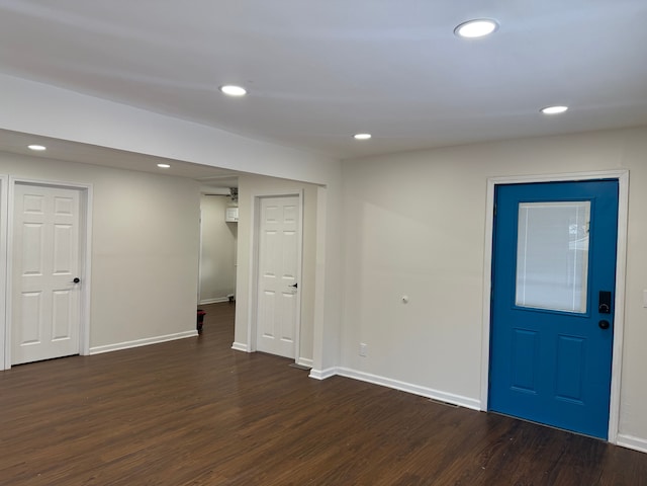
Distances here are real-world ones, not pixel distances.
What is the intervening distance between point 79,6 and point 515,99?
2388mm

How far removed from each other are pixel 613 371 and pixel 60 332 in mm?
5803

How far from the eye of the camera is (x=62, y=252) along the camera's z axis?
17.6 ft

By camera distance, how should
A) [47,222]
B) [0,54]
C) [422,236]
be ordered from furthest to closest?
1. [47,222]
2. [422,236]
3. [0,54]

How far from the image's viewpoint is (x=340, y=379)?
4891mm

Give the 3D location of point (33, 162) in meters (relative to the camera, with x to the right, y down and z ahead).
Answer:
(-3.31, -0.92, 5.03)

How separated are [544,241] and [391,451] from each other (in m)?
2.17

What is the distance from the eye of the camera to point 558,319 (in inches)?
147

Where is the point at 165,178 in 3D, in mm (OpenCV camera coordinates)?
(-2279, -925, 6340)

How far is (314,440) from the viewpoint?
3398mm

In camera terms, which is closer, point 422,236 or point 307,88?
point 307,88

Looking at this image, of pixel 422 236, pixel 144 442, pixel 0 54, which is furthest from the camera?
pixel 422 236

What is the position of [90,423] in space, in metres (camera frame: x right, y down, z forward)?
(-1.89, 1.47, 3.57)

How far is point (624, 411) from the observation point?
11.2 ft

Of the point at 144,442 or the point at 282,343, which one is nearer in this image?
the point at 144,442

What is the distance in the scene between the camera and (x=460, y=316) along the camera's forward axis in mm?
4188

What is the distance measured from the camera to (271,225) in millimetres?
5742

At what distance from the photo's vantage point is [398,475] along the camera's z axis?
294cm

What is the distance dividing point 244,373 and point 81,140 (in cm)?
311

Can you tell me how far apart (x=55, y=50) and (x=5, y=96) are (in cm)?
59

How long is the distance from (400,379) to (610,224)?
7.92 ft

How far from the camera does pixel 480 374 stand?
408 cm

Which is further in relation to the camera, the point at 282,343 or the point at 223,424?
the point at 282,343
